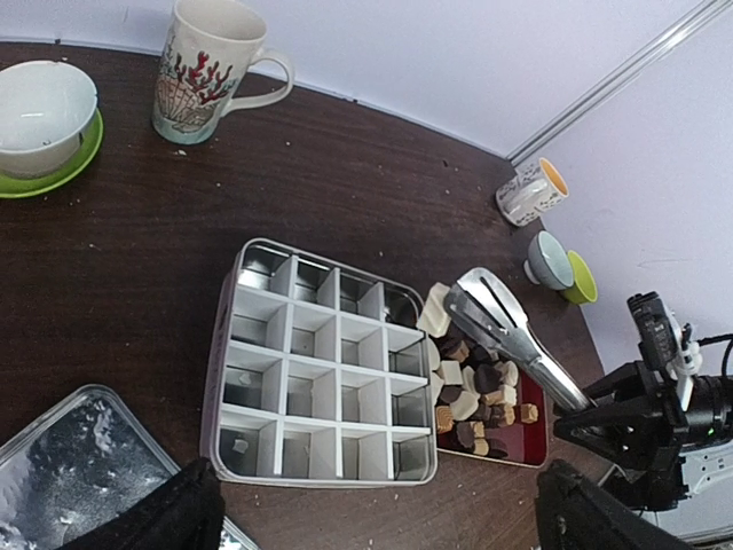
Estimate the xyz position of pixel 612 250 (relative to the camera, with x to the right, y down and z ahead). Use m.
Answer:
(0.518, -0.079, 0.740)

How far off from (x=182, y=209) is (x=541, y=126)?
0.822m

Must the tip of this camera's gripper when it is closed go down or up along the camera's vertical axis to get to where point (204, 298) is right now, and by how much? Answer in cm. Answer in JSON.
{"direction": "up", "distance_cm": 4.3}

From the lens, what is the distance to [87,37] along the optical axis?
1.088ft

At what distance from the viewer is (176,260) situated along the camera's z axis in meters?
0.302

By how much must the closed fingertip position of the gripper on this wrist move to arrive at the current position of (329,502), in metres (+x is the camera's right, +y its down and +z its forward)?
(-0.041, 0.127, 0.193)

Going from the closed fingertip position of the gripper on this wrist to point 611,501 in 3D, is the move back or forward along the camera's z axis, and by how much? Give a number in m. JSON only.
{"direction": "back", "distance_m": 0.027}

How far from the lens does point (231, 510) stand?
240 mm

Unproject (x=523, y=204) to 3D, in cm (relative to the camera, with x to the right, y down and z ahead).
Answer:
(26.1, -14.5, 64.1)

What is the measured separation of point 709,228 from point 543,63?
469 millimetres

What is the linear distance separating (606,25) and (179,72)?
0.758 metres

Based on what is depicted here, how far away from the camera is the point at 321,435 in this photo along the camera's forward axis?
282 millimetres

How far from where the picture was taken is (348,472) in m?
0.303

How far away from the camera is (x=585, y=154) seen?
0.779 m

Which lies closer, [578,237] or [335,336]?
[335,336]

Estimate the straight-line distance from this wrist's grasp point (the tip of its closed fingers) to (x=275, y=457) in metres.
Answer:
0.168

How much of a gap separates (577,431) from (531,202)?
46.6 cm

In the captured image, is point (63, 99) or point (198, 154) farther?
point (198, 154)

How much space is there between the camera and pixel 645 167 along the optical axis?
26.30 inches

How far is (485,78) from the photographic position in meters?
0.641

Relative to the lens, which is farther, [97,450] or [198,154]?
[198,154]

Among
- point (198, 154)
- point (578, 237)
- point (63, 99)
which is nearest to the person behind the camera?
point (63, 99)

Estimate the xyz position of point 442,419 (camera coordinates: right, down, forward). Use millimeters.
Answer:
(66, 135, 370)

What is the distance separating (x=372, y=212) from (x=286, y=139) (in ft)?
0.470

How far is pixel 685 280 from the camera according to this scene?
0.609m

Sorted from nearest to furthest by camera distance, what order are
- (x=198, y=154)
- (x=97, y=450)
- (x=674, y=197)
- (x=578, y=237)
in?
(x=97, y=450) < (x=198, y=154) < (x=674, y=197) < (x=578, y=237)

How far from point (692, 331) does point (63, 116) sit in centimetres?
53.2
